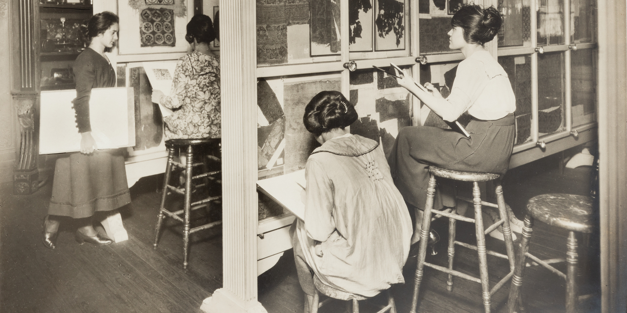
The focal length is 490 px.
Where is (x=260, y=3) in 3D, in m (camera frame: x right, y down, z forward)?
(-0.24, -0.68, 2.17)

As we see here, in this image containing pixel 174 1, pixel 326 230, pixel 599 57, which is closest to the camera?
pixel 599 57

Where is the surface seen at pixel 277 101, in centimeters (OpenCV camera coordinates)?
(-17, -26, 226)

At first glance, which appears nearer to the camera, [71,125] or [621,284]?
[621,284]

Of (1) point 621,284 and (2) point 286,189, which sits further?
(2) point 286,189

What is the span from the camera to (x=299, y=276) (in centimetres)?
220

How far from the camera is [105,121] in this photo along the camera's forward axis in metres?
2.87

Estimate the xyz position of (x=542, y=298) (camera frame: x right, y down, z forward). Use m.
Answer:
(1.08, 0.67, 2.30)

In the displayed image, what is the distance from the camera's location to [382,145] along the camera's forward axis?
8.79 ft

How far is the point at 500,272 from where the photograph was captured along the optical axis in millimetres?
2484

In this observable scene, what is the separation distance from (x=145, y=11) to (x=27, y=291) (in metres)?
2.59

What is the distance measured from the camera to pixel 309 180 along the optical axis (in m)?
1.93

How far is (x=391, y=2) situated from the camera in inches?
99.9

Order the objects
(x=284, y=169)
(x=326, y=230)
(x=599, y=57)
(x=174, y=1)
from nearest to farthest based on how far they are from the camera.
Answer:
1. (x=599, y=57)
2. (x=326, y=230)
3. (x=284, y=169)
4. (x=174, y=1)

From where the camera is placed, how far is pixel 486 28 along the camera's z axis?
6.59 ft

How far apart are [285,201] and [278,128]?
37 centimetres

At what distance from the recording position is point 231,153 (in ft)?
7.47

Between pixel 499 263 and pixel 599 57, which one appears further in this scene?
pixel 499 263

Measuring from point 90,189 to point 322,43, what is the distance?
183cm

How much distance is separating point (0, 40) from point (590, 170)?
2560mm

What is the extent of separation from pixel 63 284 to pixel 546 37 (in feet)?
9.41

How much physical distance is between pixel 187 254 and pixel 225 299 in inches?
32.5

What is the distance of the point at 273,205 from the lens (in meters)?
2.44
